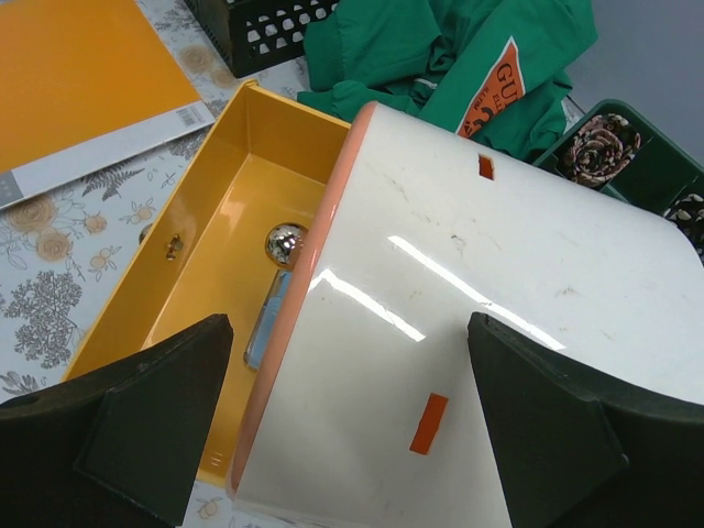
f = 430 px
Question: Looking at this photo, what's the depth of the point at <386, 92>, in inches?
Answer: About 19.3 in.

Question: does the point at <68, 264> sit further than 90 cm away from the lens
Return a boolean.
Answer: false

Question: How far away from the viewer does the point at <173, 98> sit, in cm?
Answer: I'd estimate 45.0 cm.

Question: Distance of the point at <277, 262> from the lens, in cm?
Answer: Roughly 19.5 cm from the viewpoint.

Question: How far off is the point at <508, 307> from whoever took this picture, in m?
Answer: Close to 0.161 m.

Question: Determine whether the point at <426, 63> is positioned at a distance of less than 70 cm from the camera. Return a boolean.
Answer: true

